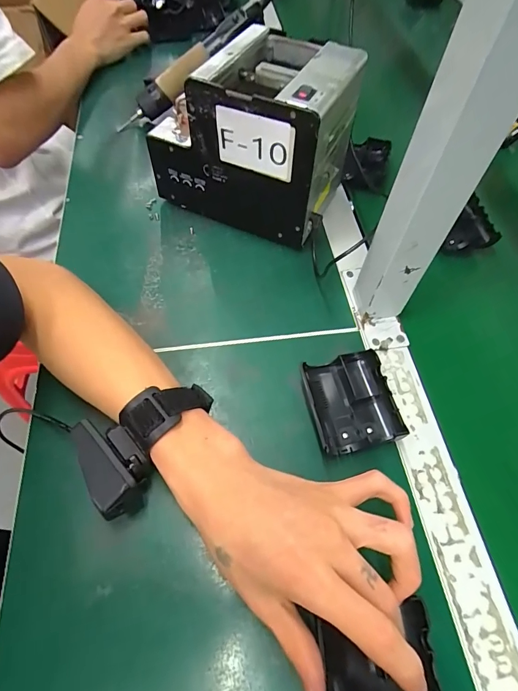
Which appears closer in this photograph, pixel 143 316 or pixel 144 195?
pixel 143 316

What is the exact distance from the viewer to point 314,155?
33.2 cm

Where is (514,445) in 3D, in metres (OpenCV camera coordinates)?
(0.296, 0.116, 0.452)

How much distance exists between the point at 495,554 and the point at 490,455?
105 millimetres

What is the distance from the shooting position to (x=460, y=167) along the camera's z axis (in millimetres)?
242

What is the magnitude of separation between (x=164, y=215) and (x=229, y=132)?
13.8cm

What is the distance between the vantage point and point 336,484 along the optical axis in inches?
10.22

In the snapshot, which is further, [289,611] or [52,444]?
[52,444]

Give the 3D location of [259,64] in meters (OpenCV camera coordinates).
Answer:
(0.001, -0.269, 0.373)

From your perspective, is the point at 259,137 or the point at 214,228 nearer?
the point at 259,137

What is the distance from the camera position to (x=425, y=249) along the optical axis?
0.998 ft

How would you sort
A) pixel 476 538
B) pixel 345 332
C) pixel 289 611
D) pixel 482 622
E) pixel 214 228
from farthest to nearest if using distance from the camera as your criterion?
1. pixel 214 228
2. pixel 345 332
3. pixel 476 538
4. pixel 482 622
5. pixel 289 611

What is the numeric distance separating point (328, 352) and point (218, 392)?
0.110 m

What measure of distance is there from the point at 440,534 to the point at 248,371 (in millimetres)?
198

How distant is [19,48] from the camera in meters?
0.448

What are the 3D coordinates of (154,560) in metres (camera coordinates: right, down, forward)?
(-0.073, 0.151, 0.273)

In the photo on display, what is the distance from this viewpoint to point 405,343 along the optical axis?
1.231ft

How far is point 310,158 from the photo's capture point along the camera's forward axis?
0.335m

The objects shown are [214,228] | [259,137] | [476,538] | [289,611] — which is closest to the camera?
[289,611]

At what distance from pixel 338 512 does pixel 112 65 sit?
726mm

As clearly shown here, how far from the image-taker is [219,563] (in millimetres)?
236

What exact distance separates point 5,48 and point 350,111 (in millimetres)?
378

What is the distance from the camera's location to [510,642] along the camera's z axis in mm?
257
